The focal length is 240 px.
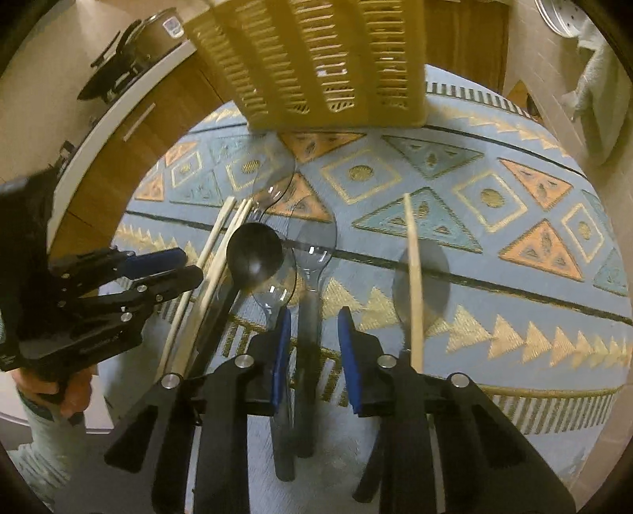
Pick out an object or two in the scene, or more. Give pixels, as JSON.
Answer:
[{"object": "clear spoon", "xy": [312, 253]}]

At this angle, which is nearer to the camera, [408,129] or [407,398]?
[407,398]

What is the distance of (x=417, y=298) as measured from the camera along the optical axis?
123 millimetres

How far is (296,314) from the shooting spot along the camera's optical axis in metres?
0.15

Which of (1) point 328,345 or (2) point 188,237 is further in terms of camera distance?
(2) point 188,237

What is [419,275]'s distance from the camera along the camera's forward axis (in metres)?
0.13

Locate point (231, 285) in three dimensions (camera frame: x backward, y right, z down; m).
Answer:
(-0.171, -0.063, 0.020)

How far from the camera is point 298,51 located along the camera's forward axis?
13.2 centimetres

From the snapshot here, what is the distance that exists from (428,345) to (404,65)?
0.19m

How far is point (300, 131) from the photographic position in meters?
0.21

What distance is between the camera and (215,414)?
0.178 feet

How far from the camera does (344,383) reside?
0.425 feet

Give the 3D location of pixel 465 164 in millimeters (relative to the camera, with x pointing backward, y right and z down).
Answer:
(-156, 118, -74)

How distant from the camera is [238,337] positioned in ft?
0.52

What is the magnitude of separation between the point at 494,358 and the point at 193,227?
0.26 m

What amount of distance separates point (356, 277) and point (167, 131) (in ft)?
2.42

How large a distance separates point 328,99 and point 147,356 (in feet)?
0.93

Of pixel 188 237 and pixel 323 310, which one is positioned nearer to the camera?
pixel 323 310
